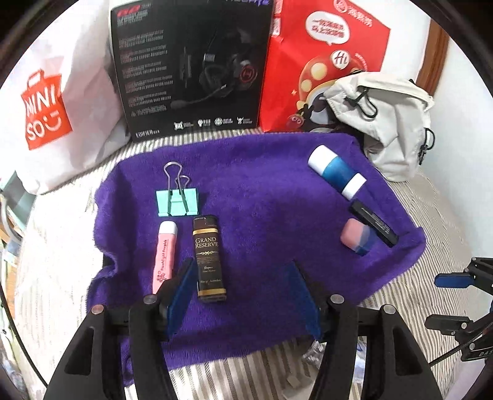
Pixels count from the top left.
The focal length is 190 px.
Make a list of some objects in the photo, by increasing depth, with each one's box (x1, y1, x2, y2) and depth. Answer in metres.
- pink tube: [152, 221, 177, 294], 0.147 m
- pink blue eraser: [340, 218, 377, 256], 0.167 m
- mint green binder clip: [156, 161, 198, 217], 0.179 m
- purple towel: [87, 133, 425, 369], 0.198 m
- blue white bottle: [308, 145, 366, 201], 0.208 m

